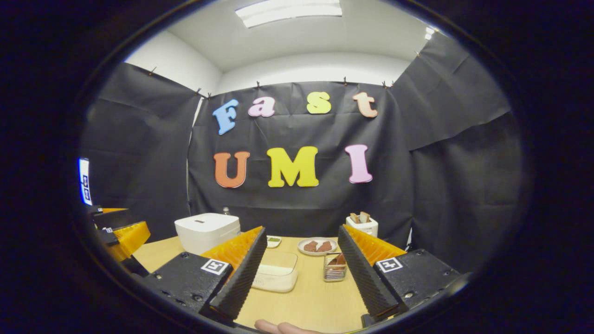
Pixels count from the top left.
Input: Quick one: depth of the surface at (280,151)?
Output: Somewhere near 40.2 in.
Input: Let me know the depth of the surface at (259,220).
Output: Approximately 38.5 in.
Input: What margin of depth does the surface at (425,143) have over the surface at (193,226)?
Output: About 12.0 in.
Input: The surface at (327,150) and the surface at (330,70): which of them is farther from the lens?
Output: Looks like the surface at (330,70).
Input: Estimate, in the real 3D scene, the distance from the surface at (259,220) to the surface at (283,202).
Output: It's about 9.2 in.
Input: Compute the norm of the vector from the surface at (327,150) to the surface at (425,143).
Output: 28.2 in or so.
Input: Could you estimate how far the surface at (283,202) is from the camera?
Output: I'd estimate 38.9 in.
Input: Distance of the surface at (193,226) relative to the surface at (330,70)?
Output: Best guess: 78.8 in.
